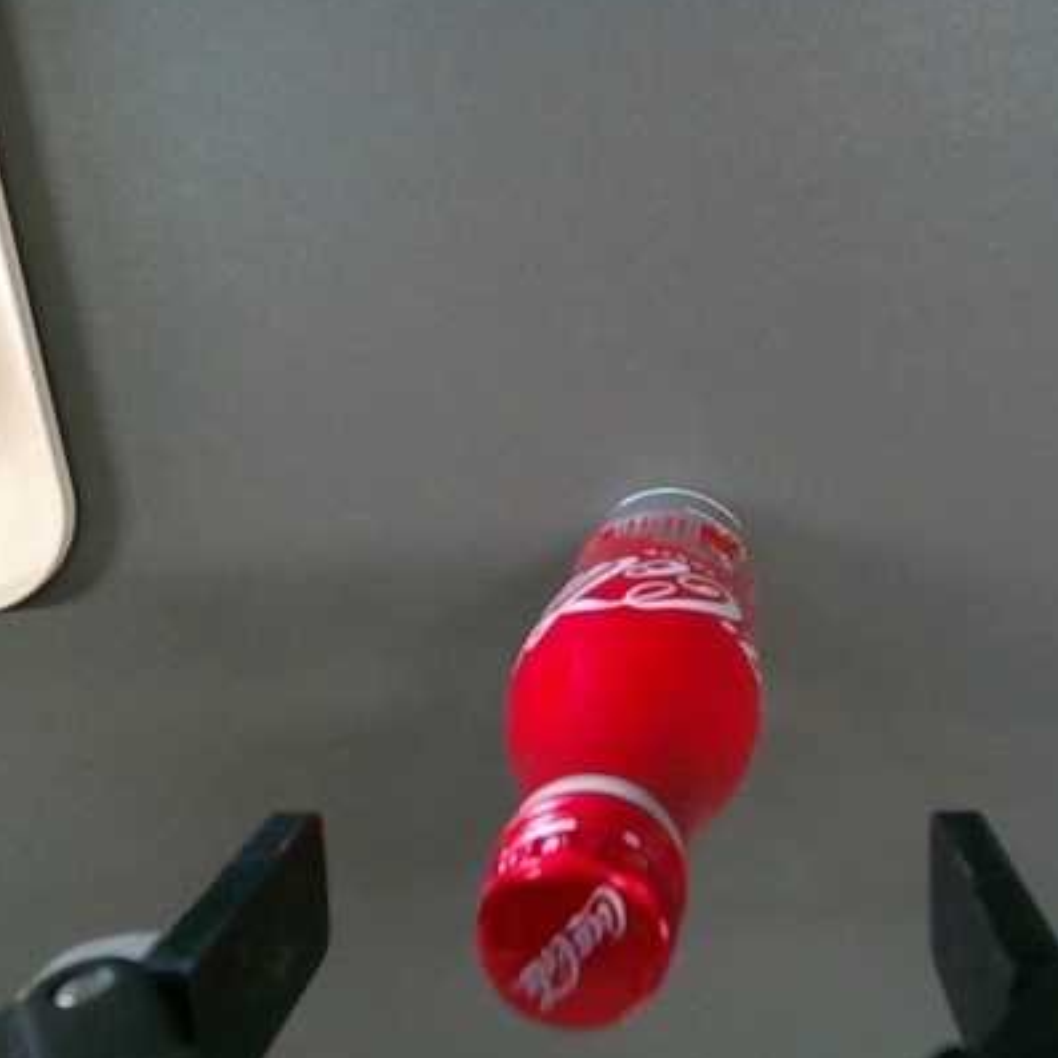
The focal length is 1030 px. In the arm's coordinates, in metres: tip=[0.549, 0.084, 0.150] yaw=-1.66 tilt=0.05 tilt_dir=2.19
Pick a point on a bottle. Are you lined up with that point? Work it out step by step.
Bottle: pixel (630, 691)
Going straight down, the gripper lands at: (616, 831)
Offset right in the picture ≈ 0.001 m
Offset up in the picture ≈ 0.017 m
Picture right, in the arm's axes = (cos(yaw), sin(yaw)) = (cos(-1.66), sin(-1.66)) = (-0.089, -0.996)
Picture up, in the arm's axes = (-sin(yaw), cos(yaw)) = (0.996, -0.089)
Move = offset right · picture right + offset up · picture up = 0.001 · (-0.089, -0.996) + 0.017 · (0.996, -0.089) = (0.017, -0.003) m
New position = tip + move = (0.549, 0.084) + (0.017, -0.003) = (0.566, 0.081) m
Distance to move = √(0.017² + (-0.003)²) = 0.017 m
Lined up (within 0.02 m)? 0.017 < 0.02, so yes
